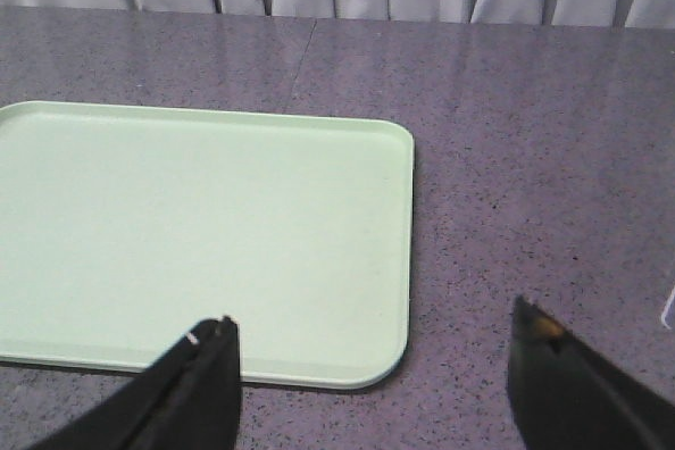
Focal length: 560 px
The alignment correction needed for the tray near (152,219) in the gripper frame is 15.4 cm to the left and 8.3 cm down.
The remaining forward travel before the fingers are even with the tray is 27.4 cm.
